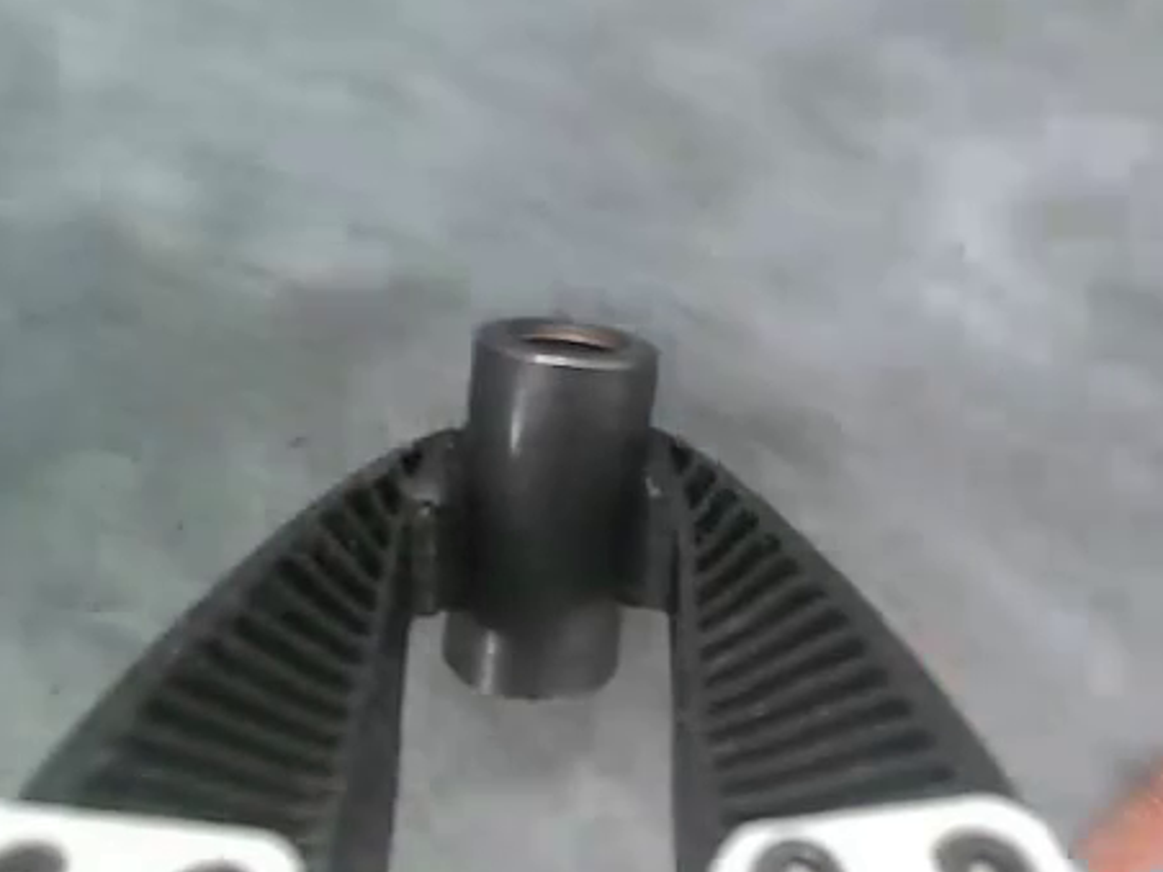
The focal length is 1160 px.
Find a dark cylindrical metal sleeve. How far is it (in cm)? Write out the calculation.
Location: (562, 392)
Edges: (459, 500), (625, 519)
Apparent size = √((625 − 459)² + (519 − 500)²) = 167 px
True size ≈ 1.7 cm
Distance = focal length × true size / apparent size = 1160 × 1.7 / 167 = 11.8 cm
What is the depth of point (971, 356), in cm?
12.7
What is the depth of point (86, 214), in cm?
12.7
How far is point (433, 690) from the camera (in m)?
0.138
